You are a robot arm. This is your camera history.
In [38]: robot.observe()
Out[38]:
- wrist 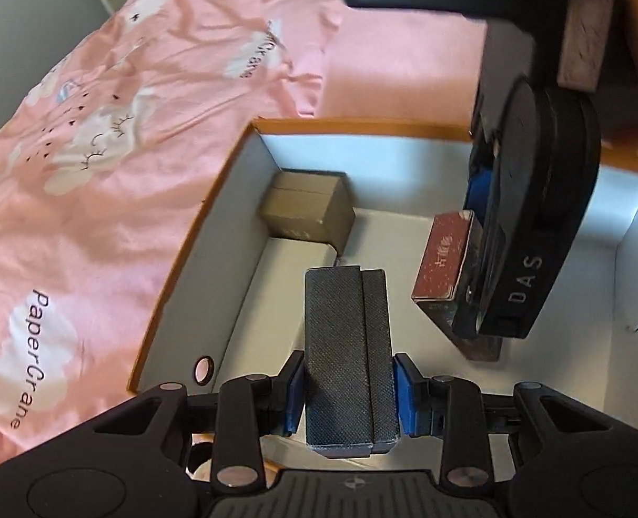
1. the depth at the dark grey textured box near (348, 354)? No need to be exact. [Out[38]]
Roughly 135 mm.
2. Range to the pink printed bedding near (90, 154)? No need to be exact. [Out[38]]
Depth: 509 mm.
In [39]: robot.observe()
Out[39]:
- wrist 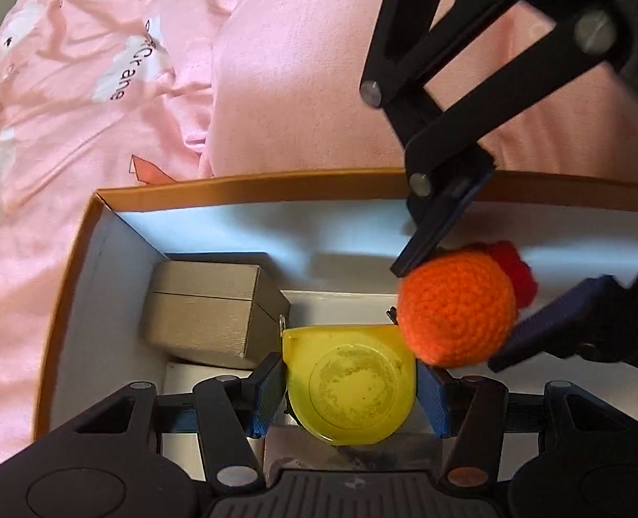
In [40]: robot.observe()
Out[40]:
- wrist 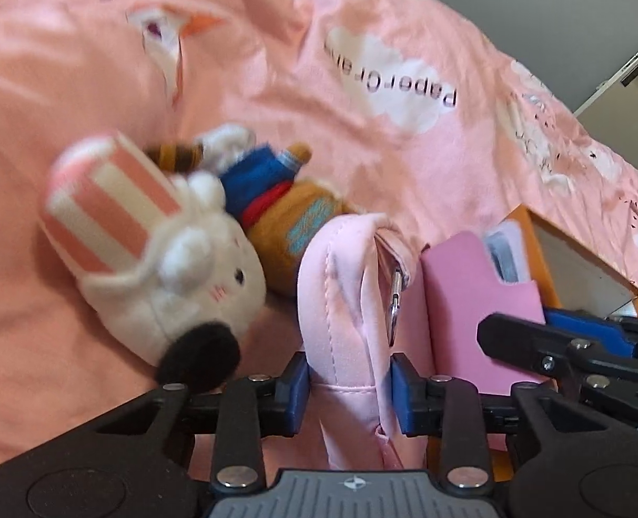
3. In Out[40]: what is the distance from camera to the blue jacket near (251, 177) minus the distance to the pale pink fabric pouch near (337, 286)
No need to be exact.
64 mm farther.
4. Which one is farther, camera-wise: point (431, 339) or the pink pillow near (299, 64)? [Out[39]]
Looks like the pink pillow near (299, 64).
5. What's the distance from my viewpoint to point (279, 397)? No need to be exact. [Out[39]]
Approximately 127 mm.
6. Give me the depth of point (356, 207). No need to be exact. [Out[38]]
It's about 357 mm away.
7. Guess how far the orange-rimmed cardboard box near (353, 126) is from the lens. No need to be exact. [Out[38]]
Maybe 263 mm.
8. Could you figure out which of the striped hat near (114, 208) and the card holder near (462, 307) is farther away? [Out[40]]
The card holder, by depth.
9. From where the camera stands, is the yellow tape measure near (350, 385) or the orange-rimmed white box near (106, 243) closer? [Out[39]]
That would be the yellow tape measure.
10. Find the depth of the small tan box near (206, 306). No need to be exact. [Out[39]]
166 mm from the camera.
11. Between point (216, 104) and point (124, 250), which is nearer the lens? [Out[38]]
Point (124, 250).
